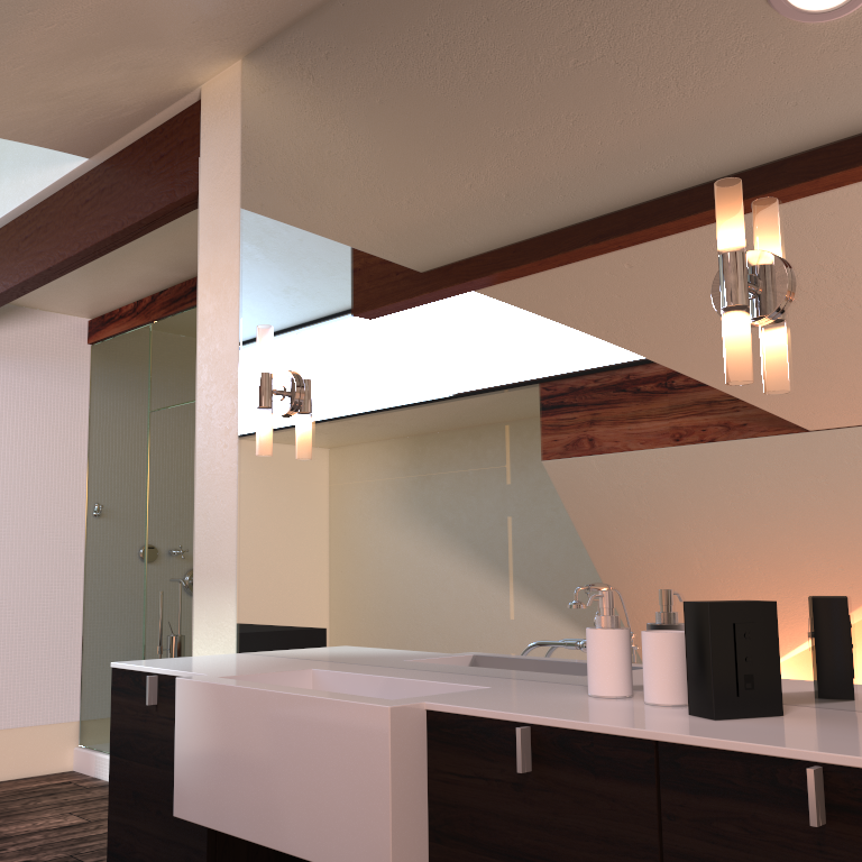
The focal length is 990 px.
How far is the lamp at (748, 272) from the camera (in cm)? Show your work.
Edges: (742, 179), (734, 385)
Real span ≈ 32.9 cm
Apparent span = √((742 − 734)² + (385 − 179)²) = 206 px
Depth = focal length × real span ÷ apparent span = 990 × 32.9 ÷ 206 = 158.1 cm
